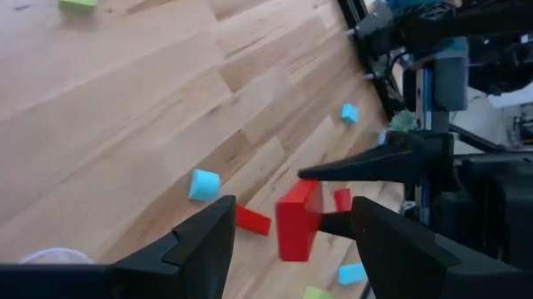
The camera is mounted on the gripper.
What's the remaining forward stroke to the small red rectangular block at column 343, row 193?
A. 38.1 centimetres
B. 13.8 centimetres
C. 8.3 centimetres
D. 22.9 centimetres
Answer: A. 38.1 centimetres
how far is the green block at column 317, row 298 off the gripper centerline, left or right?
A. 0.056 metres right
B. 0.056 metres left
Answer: A. 0.056 metres right
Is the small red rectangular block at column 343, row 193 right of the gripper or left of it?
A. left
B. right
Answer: B. right
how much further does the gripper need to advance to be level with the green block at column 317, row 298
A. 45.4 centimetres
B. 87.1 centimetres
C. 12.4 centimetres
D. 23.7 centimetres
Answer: D. 23.7 centimetres
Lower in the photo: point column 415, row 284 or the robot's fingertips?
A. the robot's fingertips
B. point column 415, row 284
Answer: B. point column 415, row 284
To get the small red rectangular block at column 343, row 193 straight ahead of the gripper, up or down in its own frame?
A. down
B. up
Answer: A. down
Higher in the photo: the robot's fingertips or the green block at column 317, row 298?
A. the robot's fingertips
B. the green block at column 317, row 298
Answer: A. the robot's fingertips
